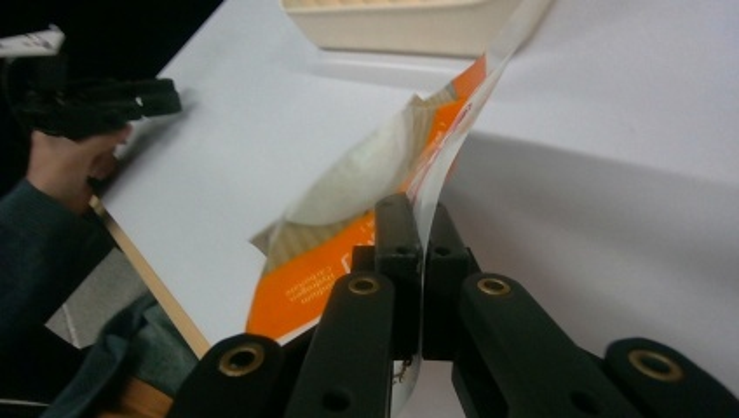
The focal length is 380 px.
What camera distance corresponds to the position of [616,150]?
7.25 inches

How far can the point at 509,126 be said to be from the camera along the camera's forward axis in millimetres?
221

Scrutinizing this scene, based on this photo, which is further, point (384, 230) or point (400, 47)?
point (400, 47)

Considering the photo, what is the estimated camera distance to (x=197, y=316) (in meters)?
0.266

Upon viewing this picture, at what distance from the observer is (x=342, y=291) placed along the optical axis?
7.3 centimetres

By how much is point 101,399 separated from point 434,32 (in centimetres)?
42.6

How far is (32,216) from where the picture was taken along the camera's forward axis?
384 millimetres

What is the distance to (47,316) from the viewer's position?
16.21 inches

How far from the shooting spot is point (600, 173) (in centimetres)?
18.3

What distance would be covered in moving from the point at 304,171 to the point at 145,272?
0.567 feet

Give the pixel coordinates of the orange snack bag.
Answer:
[366,204]

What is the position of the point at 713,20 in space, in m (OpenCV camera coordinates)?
(0.177, -0.097, 0.193)

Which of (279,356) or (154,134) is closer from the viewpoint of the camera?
(279,356)

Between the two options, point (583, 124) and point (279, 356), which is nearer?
point (279, 356)

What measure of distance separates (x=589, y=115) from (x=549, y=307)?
0.348 ft

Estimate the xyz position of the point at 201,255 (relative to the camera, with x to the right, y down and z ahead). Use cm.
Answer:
(-13.2, 3.6, 29.8)

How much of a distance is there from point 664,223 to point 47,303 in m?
0.538

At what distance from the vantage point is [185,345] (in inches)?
14.26
